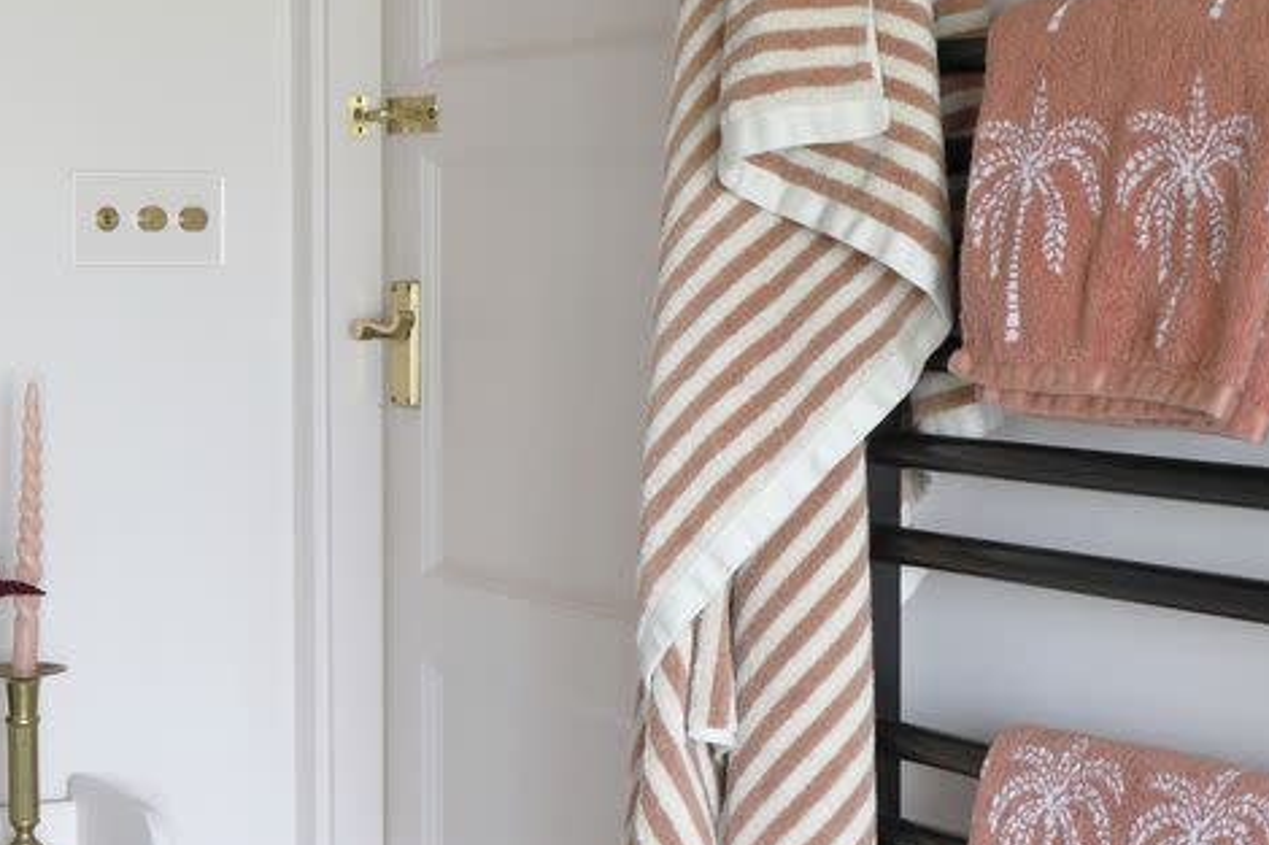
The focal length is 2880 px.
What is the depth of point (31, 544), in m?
2.56
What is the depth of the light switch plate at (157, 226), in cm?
275.6
